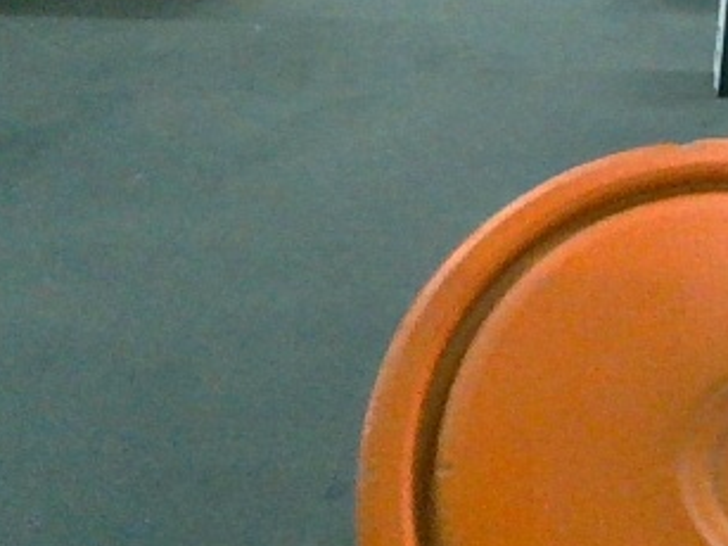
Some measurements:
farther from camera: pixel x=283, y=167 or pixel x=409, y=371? pixel x=283, y=167
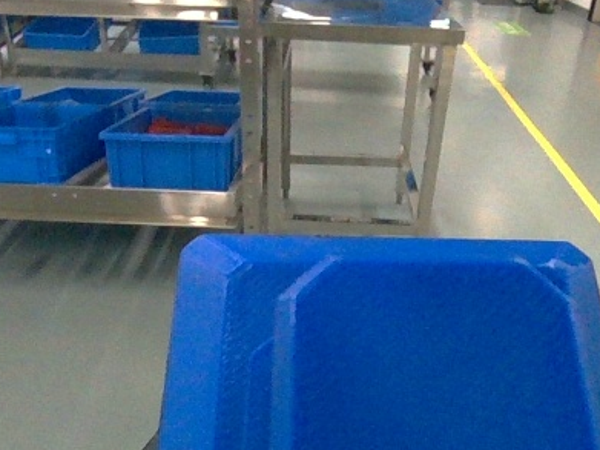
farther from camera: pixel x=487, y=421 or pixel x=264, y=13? pixel x=264, y=13
